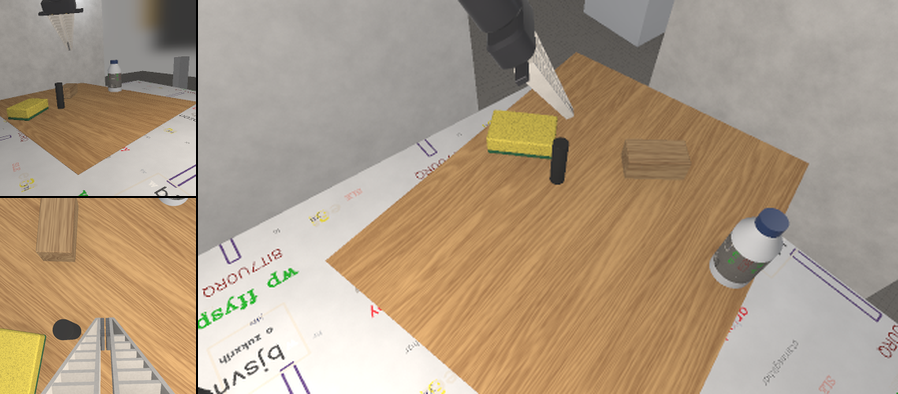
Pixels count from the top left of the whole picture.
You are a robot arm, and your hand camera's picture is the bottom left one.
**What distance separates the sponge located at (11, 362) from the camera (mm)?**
The camera is 274 mm from the sponge located at (11, 362).

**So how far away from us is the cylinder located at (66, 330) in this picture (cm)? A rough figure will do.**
Approximately 23 cm.

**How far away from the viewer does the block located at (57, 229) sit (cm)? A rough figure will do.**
That's 30 cm.

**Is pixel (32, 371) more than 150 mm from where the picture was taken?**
Yes.

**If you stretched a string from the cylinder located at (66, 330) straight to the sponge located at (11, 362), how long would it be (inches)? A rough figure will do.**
Straight line: 4 in.

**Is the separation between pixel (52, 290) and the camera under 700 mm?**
Yes.

